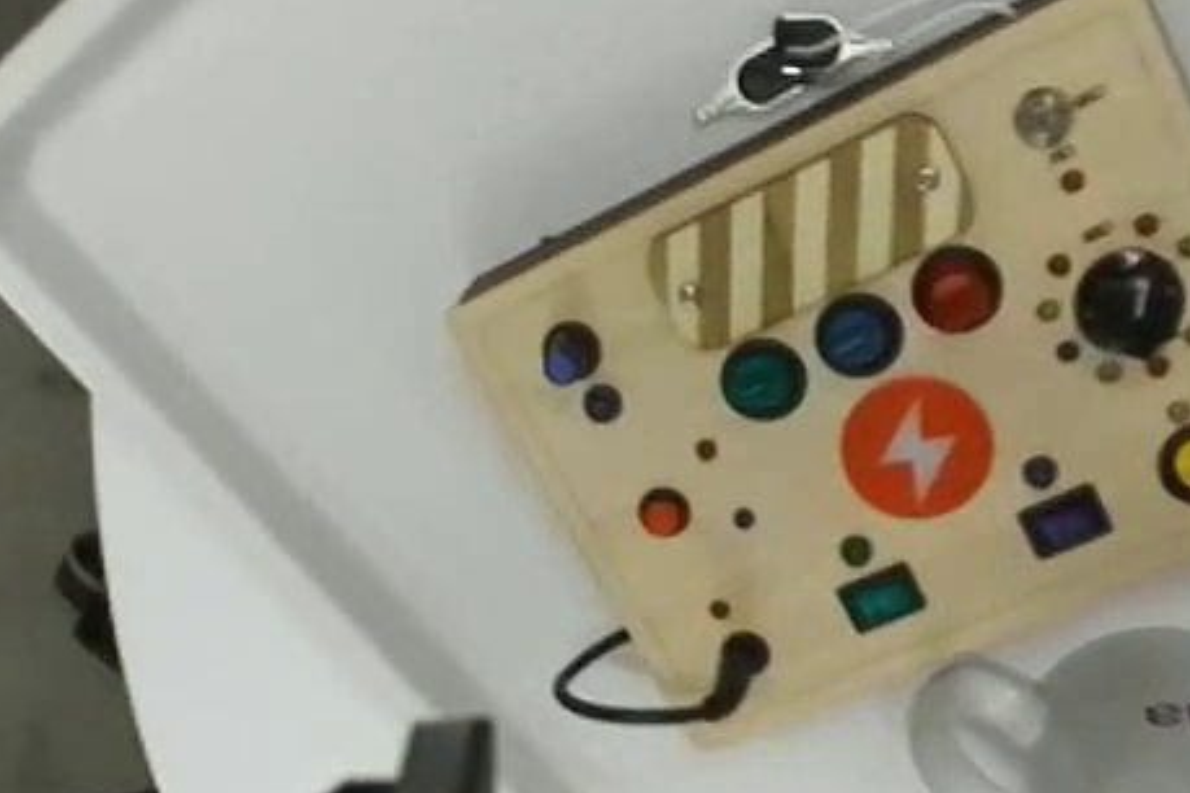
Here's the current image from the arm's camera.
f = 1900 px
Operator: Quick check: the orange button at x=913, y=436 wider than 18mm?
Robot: yes
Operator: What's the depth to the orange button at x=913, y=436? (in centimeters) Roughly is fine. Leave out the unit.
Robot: 50
